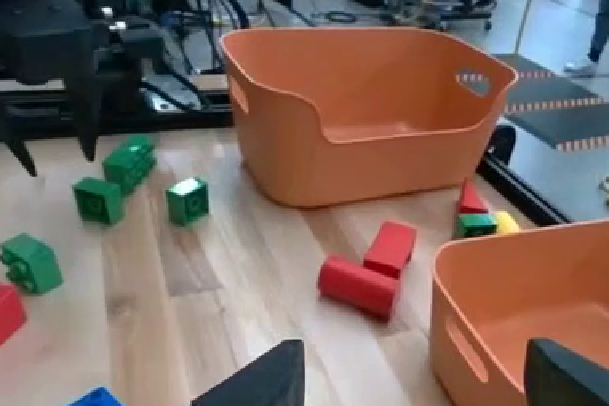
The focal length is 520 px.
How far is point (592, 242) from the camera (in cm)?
39.4
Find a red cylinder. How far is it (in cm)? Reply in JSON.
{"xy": [352, 283], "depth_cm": 39.1}
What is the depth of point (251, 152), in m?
0.49
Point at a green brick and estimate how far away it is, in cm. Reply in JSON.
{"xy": [26, 254], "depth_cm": 35.7}
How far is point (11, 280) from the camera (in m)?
0.38
